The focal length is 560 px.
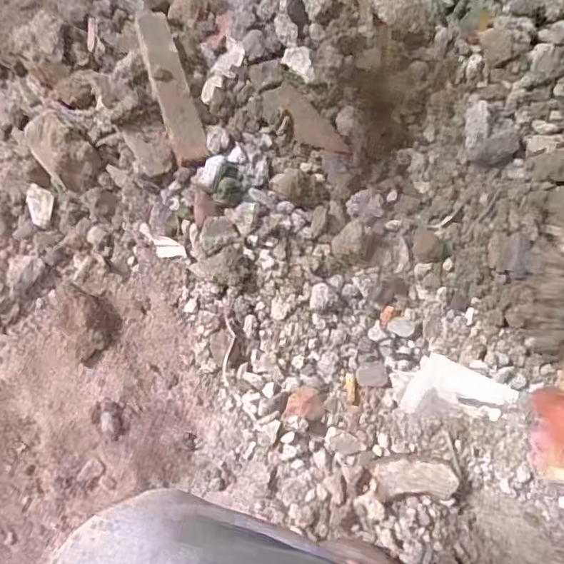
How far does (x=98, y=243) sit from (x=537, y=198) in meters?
0.483

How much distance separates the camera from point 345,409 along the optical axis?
1.790ft

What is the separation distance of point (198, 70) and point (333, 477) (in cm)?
46.1

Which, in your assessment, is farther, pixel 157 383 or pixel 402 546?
pixel 157 383

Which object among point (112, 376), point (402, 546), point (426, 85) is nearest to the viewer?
point (402, 546)

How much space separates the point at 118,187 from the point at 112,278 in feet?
0.322

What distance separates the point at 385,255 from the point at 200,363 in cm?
22.8

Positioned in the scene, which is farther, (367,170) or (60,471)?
(367,170)

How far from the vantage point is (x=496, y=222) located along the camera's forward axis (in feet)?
2.004

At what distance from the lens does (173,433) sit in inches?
22.31

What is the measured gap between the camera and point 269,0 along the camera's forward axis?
62.8 centimetres

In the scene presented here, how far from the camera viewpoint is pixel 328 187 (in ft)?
1.983

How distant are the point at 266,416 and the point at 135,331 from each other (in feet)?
0.563

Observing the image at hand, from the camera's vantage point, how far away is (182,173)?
1.918ft

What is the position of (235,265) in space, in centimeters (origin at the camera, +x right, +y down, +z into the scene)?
(-4.7, -1.6, 55.3)

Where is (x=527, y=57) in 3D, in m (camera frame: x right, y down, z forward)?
(0.293, -0.269, 0.665)

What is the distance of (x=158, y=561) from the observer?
7.31 inches

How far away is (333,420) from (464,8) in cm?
51.4

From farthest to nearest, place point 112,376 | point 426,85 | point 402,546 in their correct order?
point 426,85, point 112,376, point 402,546

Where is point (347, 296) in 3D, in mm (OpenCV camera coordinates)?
(70, 16, 595)

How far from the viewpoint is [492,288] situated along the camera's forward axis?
59.9cm

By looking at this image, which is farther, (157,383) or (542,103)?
(542,103)

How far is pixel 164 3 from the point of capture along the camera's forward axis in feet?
2.339
